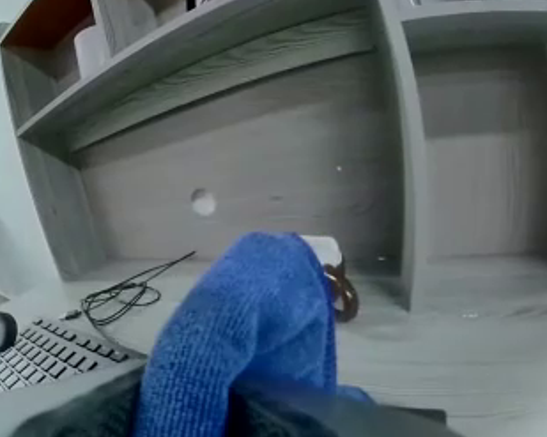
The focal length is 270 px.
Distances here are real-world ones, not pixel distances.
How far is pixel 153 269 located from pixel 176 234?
0.083m

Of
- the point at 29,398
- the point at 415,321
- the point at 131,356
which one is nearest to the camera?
the point at 29,398

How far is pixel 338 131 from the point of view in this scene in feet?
1.221

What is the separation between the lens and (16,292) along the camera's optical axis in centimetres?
99.8

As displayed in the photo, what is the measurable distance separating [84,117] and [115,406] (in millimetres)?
561

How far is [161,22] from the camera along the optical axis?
0.372 meters

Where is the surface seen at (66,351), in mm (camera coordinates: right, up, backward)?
(-205, -142, -201)

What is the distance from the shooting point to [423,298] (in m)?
0.268

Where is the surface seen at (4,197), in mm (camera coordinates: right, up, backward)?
(-1150, 110, -776)

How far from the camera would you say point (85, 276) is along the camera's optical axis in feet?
1.531

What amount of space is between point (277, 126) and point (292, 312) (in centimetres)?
33.5

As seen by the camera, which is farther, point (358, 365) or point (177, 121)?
point (177, 121)

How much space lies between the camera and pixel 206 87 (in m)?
0.376

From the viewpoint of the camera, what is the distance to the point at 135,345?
0.252 metres

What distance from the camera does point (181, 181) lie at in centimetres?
45.7

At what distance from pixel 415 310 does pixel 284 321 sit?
0.232m

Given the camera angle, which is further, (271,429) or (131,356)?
(131,356)

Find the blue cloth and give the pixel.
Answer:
(227, 383)
